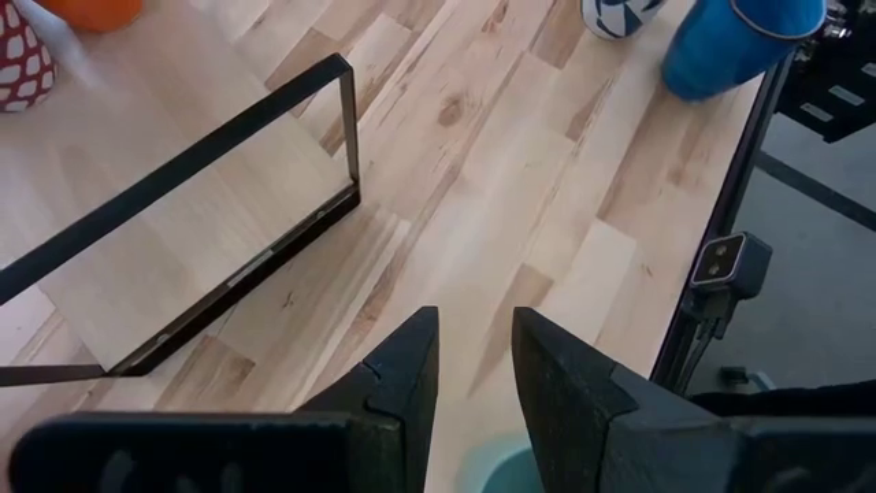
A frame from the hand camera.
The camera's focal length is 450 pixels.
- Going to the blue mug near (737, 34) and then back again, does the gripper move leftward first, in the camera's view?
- No
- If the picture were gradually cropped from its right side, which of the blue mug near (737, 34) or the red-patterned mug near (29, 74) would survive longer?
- The red-patterned mug
